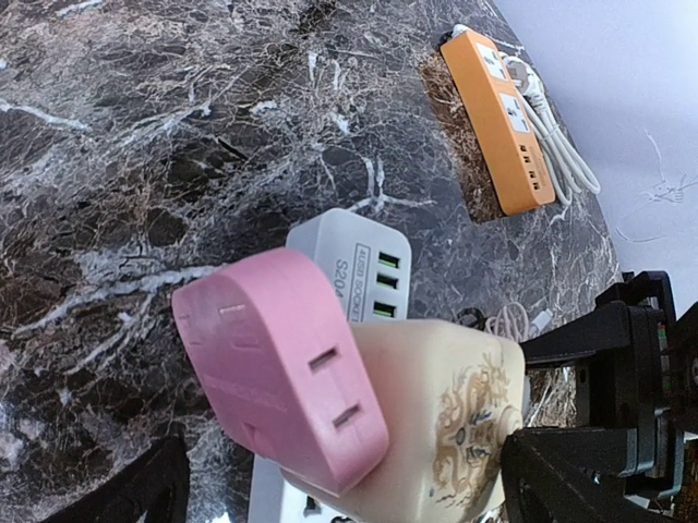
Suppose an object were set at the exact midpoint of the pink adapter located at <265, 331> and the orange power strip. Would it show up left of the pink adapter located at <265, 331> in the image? no
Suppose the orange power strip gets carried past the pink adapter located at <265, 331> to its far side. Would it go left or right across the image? left
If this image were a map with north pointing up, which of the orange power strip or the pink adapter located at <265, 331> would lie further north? the orange power strip
